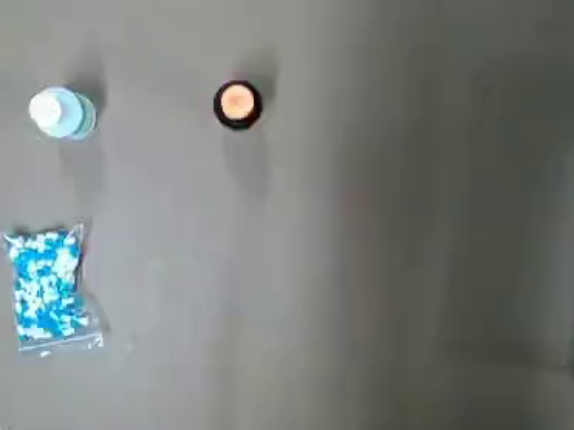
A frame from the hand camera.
Prompt: What depth does the camera see pixel (404, 228) at (cm)? Round it.
Response: 65 centimetres

Prompt: how far apart pixel (75, 78) and pixel (345, 93)
Use cm. Round it.
Response: 28 centimetres

Prompt: Now find how far pixel (404, 228) is from pixel (319, 220). Use cm. Round it.
Response: 9 centimetres

Prompt: i need the depth for pixel (435, 384)
Use cm. Round it.
Response: 67 centimetres

